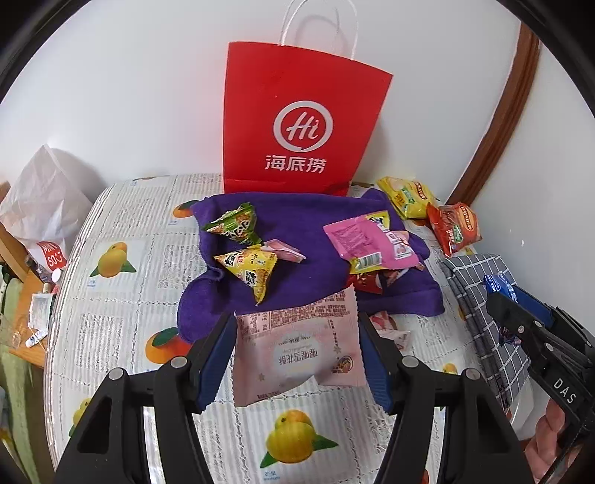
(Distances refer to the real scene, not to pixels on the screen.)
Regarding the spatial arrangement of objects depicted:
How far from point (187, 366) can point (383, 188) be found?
0.49m

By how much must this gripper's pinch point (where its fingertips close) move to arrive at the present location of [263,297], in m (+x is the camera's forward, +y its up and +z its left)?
(0.139, -0.011, 0.037)

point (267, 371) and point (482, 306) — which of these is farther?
point (482, 306)

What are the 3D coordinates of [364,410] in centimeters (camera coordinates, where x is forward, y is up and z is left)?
(21.8, -17.9, -8.3)

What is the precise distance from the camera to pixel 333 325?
109mm

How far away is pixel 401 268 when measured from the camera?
31.1 cm

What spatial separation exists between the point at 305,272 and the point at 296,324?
0.689 ft

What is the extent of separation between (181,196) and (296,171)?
217 mm

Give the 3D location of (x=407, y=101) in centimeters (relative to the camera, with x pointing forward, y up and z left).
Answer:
(36.2, 33.8, -24.4)

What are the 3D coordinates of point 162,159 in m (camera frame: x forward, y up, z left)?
(0.383, 0.204, 0.270)

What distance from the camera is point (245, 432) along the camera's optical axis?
18.4 cm

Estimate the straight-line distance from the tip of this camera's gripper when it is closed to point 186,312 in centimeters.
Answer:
14.9

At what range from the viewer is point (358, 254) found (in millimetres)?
287

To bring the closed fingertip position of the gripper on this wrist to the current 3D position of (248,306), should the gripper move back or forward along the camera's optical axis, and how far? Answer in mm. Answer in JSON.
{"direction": "forward", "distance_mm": 139}

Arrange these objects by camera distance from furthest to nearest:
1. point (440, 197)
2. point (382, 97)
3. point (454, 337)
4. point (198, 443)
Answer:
1. point (440, 197)
2. point (454, 337)
3. point (382, 97)
4. point (198, 443)

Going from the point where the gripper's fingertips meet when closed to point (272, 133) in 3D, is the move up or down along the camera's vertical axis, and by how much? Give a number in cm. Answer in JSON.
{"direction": "up", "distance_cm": 21.0}

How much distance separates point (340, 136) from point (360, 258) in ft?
0.60

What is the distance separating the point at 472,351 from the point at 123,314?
1.774ft

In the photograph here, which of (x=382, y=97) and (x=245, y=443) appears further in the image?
(x=382, y=97)

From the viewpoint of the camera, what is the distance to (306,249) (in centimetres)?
34.5

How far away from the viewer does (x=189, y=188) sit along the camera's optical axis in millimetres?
396

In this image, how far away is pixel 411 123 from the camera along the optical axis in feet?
1.34

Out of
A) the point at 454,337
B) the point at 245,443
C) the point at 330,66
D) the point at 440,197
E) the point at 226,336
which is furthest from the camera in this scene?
the point at 440,197

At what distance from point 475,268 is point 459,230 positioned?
92 mm

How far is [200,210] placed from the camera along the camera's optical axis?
0.32m

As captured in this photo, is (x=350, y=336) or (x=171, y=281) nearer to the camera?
(x=350, y=336)

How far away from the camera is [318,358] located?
10.3 cm
